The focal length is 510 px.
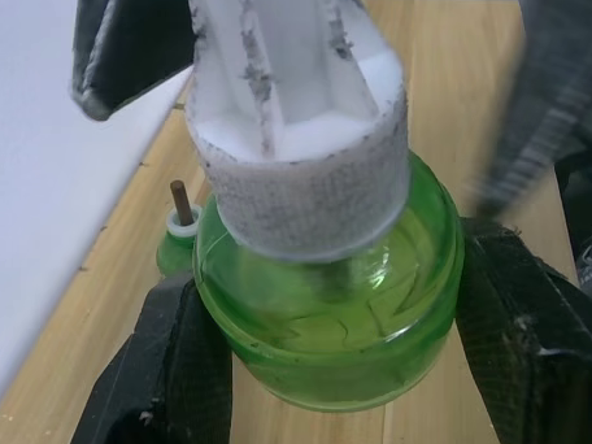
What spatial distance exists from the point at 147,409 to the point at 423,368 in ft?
0.15

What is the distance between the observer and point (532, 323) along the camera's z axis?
0.213 ft

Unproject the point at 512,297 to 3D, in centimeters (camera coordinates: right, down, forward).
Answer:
(2.9, 1.0, 6.9)

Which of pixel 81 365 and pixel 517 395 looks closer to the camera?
pixel 517 395

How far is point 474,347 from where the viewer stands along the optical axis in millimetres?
80

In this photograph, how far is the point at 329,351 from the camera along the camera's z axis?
2.84 inches

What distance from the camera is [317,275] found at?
70 millimetres

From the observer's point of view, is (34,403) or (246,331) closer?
(246,331)

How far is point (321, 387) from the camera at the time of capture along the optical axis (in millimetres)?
78

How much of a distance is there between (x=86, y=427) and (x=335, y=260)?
37 millimetres

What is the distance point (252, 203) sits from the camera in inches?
2.38

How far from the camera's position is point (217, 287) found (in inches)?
3.01

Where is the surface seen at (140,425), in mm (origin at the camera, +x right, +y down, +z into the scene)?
(-19, 25, 62)

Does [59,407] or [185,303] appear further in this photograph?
[59,407]

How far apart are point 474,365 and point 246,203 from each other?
4.8 centimetres

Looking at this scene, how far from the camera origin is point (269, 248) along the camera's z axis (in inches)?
2.55

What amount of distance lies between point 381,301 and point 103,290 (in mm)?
277

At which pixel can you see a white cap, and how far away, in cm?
(292, 108), 5.7 cm
